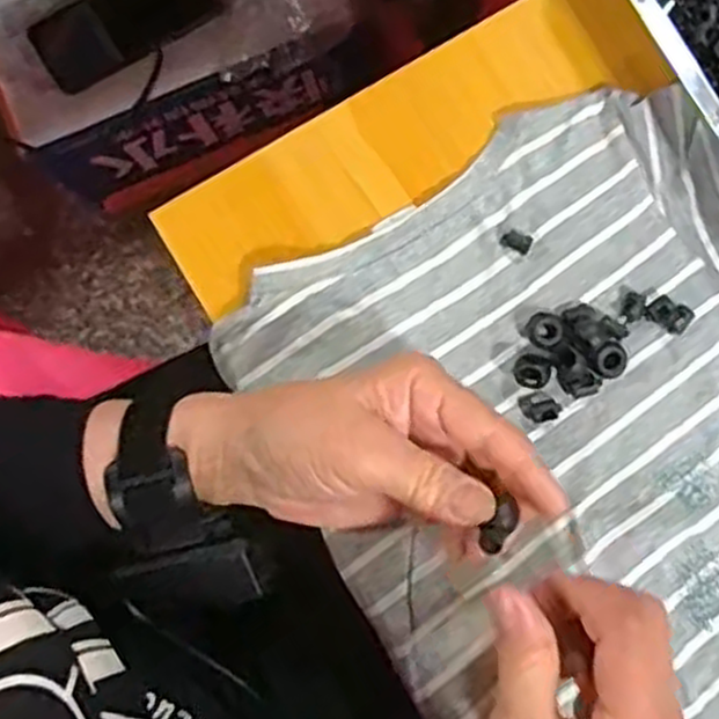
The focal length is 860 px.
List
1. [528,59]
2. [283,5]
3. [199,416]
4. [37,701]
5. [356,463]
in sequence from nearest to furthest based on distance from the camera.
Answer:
[37,701]
[356,463]
[199,416]
[528,59]
[283,5]

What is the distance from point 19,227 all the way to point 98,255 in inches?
3.75

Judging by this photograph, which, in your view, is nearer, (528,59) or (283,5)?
(528,59)

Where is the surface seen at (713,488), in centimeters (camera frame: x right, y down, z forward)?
(16.8, 6.1, 39.7)

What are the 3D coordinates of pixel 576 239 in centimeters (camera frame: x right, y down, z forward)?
(10.7, -5.9, 41.1)

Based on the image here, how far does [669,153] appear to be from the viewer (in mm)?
405

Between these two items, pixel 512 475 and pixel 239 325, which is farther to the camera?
pixel 239 325

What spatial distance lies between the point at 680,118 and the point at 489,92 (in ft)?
0.33

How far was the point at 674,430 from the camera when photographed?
0.40 meters

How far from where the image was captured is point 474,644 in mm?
402

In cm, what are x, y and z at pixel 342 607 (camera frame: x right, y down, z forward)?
(-0.6, 12.1, 45.3)

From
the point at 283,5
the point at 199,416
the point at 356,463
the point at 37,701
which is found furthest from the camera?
the point at 283,5

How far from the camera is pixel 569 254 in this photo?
41.1 centimetres

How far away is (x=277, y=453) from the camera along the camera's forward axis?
35.6 centimetres

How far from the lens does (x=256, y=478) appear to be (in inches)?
14.84

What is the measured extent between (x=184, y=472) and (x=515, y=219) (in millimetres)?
190

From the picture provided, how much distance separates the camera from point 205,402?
0.39m

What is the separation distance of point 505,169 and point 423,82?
6.2 centimetres

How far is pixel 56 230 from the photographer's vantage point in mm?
1003

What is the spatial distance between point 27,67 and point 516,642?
0.71m

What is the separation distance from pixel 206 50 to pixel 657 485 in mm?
598

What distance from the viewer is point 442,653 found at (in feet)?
1.33
